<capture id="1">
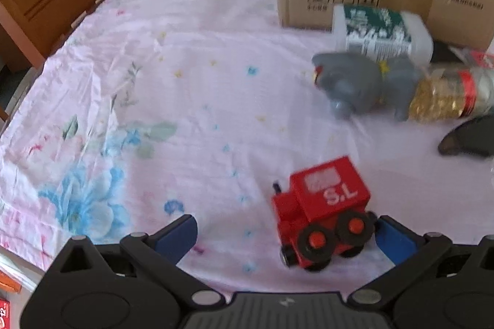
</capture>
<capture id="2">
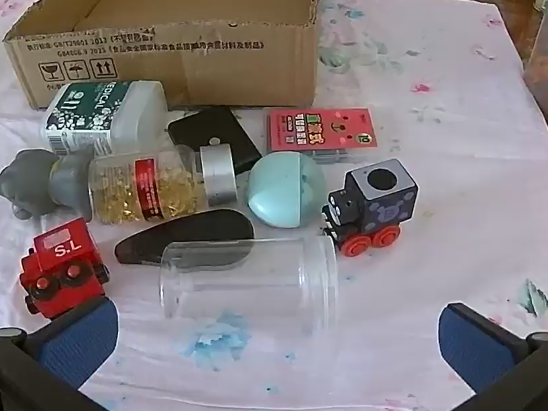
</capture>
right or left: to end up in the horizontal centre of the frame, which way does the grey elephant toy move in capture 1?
left
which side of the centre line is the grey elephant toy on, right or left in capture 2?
left
